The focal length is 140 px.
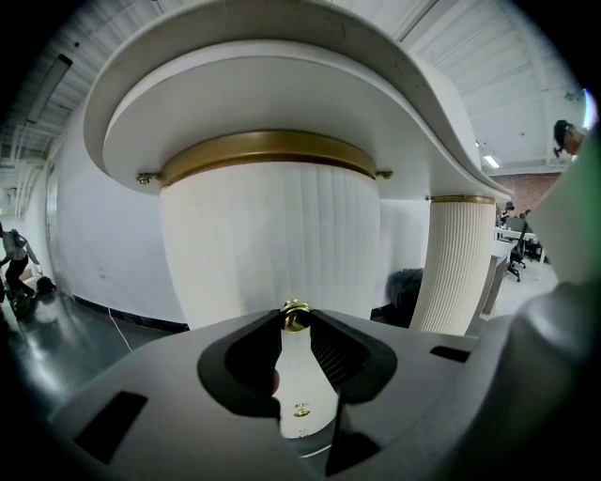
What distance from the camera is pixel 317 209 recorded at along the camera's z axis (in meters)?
0.12

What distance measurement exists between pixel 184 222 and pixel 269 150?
0.302 feet

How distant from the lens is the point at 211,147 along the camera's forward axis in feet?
0.31

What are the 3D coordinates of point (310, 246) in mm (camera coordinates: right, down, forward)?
(9, 5, 115)

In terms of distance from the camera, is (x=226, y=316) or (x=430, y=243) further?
(x=430, y=243)

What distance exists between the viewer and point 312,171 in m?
0.11

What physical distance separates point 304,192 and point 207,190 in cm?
7.9

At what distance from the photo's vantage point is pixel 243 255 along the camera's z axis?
0.10m

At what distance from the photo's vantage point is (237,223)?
0.10m

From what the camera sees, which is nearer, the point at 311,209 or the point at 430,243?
the point at 311,209

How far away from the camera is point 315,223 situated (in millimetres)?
115

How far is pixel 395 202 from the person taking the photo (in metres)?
0.68

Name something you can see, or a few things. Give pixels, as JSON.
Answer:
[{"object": "gold band", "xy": [268, 149]}]

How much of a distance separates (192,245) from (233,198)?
52 mm

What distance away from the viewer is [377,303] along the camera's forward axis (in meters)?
0.78

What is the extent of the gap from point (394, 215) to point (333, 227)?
0.78m

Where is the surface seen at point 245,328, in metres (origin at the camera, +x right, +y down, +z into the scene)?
(-0.031, 0.051, 0.071)
